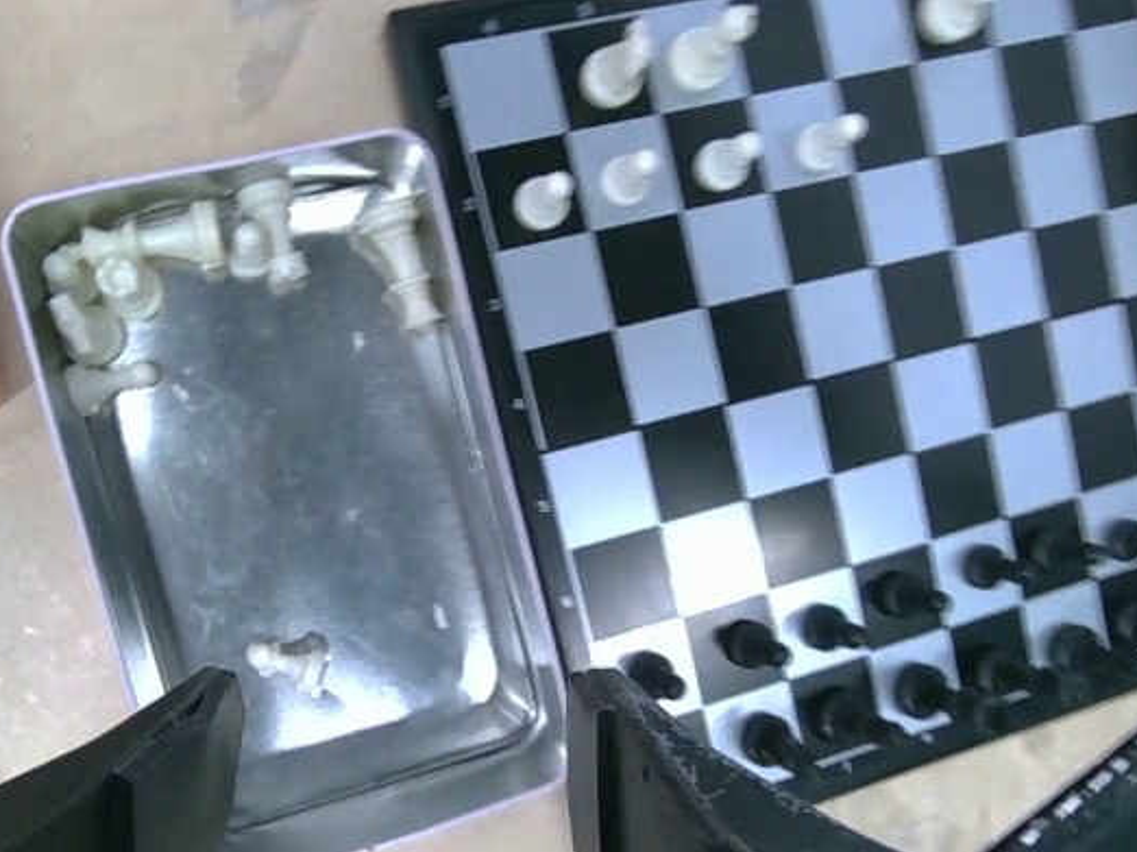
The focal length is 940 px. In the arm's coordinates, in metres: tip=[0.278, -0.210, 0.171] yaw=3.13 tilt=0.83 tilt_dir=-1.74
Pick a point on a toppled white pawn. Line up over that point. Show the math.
Toppled white pawn: pixel (826, 140)
Going straight down, the gripper lands at: (355, 601)
Error right in the picture ≈ 0.151 m
Error up in the picture ≈ 0.152 m
Picture right, in the arm's axes = (cos(yaw), sin(yaw)) = (cos(3.13), sin(3.13)) = (-1.000, 0.012)
Picture up, in the arm's axes = (-sin(yaw), cos(yaw)) = (-0.012, -1.000)
Move = error right · picture right + error up · picture up = 0.151 · (-1.000, 0.012) + 0.152 · (-0.012, -1.000) = (-0.153, -0.150) m
Target = tip + move = (0.278, -0.210) + (-0.153, -0.150) = (0.125, -0.360) m
Distance to move = √((-0.153)² + (-0.150)²) = 0.214 m
Lined up before the move (within 0.02 m)? 0.214 ≥ 0.02, so no
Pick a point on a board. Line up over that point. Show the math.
Board: pixel (863, 369)
Going straight down, the gripper lands at: (355, 601)
Error right in the picture ≈ 0.170 m
Error up in the picture ≈ 0.078 m
Picture right, in the arm's axes = (cos(yaw), sin(yaw)) = (cos(3.13), sin(3.13)) = (-1.000, 0.012)
Picture up, in the arm's axes = (-sin(yaw), cos(yaw)) = (-0.012, -1.000)
Move = error right · picture right + error up · picture up = 0.170 · (-1.000, 0.012) + 0.078 · (-0.012, -1.000) = (-0.171, -0.076) m
Target = tip + move = (0.278, -0.210) + (-0.171, -0.076) = (0.107, -0.286) m
Distance to move = √((-0.171)² + (-0.076)²) = 0.187 m
Lined up before the move (within 0.02 m)? 0.187 ≥ 0.02, so no
